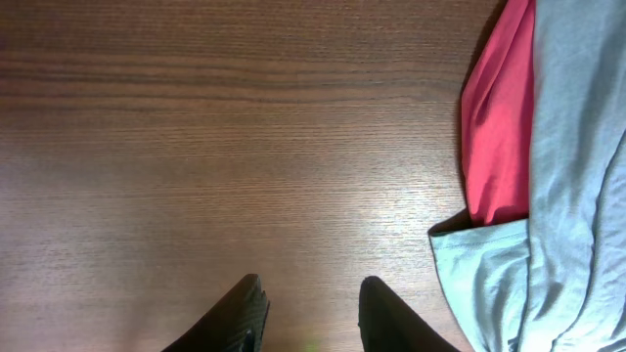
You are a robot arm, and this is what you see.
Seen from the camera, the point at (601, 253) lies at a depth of 26.6 cm.
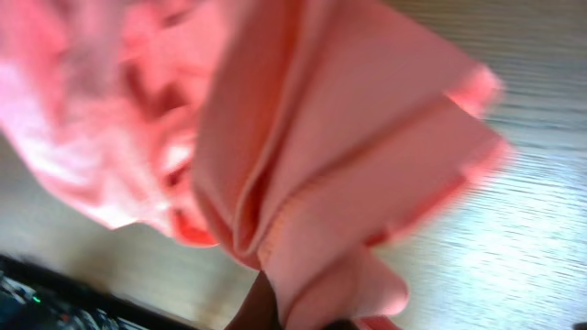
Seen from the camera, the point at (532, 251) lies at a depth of 17.2 cm.
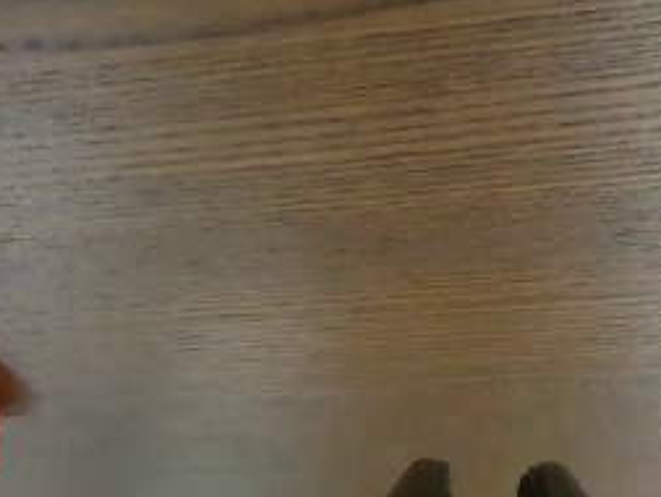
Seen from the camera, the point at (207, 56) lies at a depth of 13.5 cm.
